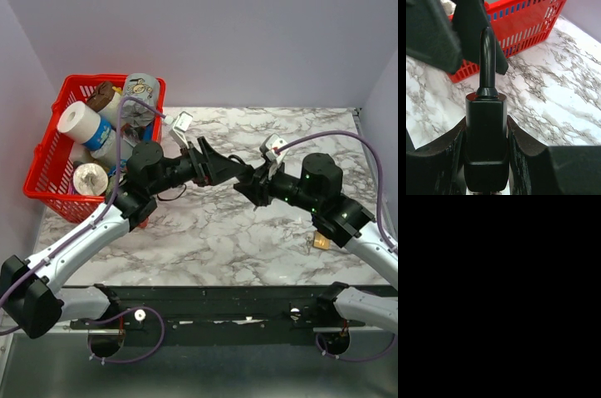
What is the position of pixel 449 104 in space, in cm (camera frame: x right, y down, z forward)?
(-16.5, 2.0, 47.5)

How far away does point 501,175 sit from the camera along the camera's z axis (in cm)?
9.9

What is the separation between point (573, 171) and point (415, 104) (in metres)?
0.525

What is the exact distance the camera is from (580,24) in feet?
2.084

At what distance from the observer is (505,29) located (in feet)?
1.366

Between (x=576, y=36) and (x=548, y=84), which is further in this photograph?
(x=576, y=36)

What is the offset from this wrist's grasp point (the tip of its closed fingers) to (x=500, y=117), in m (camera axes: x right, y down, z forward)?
(0.012, -0.008, -0.053)

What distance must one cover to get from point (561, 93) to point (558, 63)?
114 mm

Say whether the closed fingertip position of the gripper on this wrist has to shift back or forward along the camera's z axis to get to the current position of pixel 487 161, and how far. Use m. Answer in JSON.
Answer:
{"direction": "back", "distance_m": 0.051}

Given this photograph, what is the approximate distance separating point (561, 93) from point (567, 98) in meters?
0.022

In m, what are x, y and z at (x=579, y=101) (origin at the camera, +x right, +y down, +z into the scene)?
(0.225, 0.013, 0.485)

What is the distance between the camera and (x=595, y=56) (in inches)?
22.42

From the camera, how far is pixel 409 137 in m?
0.429

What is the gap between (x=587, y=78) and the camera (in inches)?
20.70

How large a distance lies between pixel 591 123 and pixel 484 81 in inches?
17.56

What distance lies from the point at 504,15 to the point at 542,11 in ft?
0.431

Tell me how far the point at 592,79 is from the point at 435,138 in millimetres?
510

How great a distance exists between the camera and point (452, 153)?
7.8 cm

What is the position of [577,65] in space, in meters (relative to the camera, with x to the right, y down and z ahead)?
(0.251, -0.108, 0.550)

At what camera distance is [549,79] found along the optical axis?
1.711ft

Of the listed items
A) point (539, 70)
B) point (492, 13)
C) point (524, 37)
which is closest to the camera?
point (492, 13)

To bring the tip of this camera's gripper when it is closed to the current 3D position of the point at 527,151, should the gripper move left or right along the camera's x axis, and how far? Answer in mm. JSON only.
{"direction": "right", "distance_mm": 25}

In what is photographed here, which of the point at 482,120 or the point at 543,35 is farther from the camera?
the point at 543,35

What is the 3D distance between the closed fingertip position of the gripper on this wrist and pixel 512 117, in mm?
315

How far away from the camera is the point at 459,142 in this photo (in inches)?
3.67

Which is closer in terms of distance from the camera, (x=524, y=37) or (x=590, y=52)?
(x=524, y=37)

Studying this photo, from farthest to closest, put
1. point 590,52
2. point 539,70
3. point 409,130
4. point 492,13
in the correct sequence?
1. point 590,52
2. point 539,70
3. point 409,130
4. point 492,13
